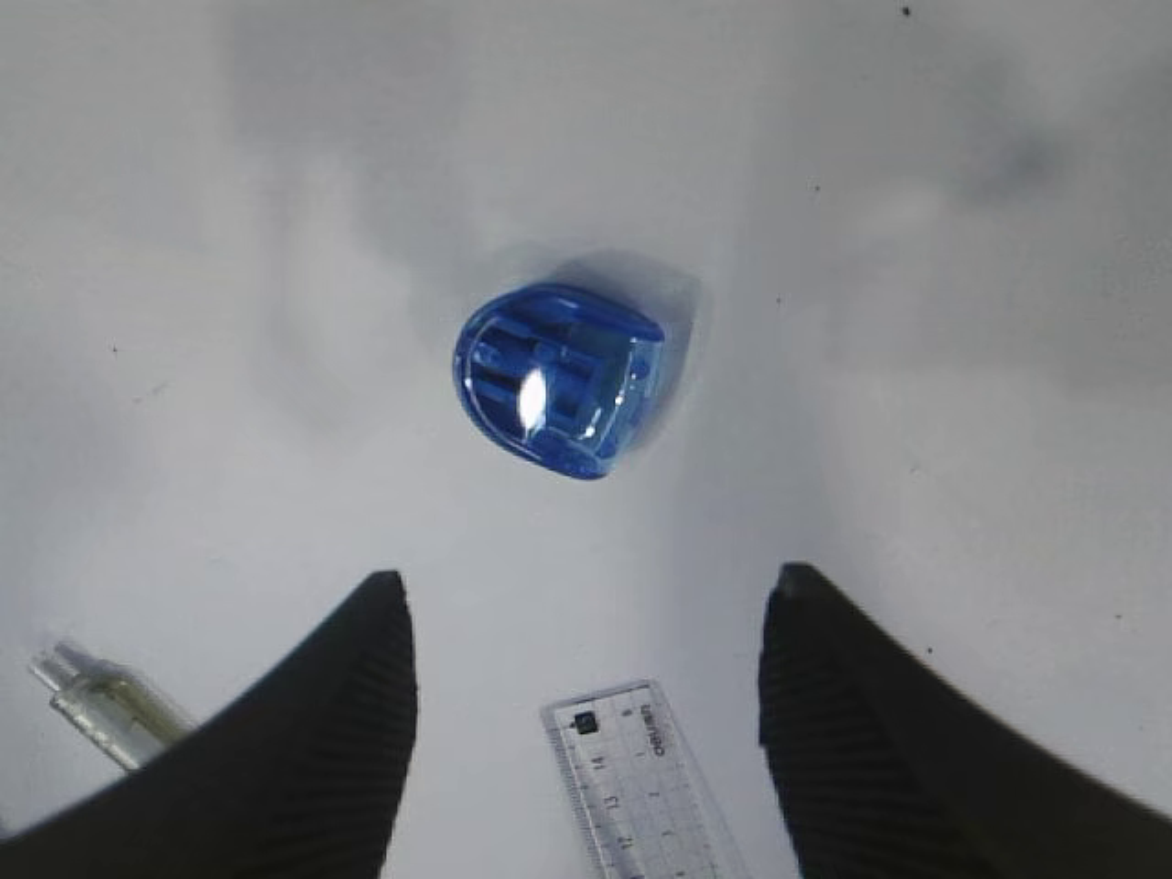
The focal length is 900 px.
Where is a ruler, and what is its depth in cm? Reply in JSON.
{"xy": [645, 806], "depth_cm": 21.7}
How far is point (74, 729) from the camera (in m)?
0.243
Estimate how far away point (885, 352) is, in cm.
18.4
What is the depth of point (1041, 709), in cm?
19.5
